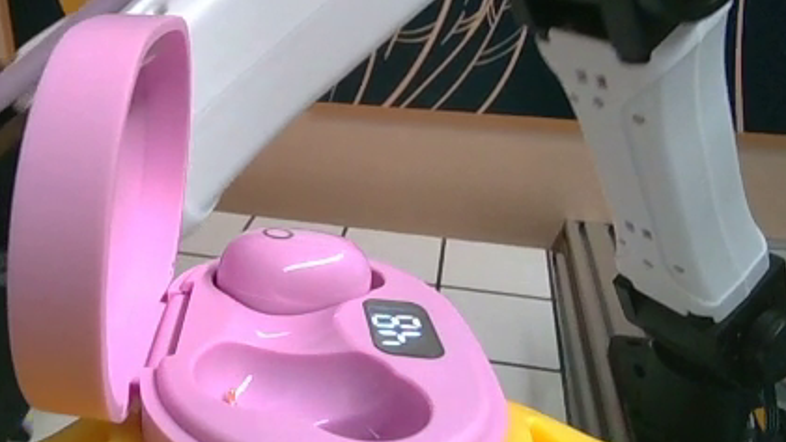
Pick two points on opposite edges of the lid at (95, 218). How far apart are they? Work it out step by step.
Actual span ~ 3.7 cm
Edges: (74, 413), (118, 18)
Span in the image = sqrt((118 - 74)**2 + (413 - 18)**2) = 397 px
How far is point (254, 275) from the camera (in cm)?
9.4
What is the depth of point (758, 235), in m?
0.386
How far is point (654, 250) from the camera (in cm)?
38.3
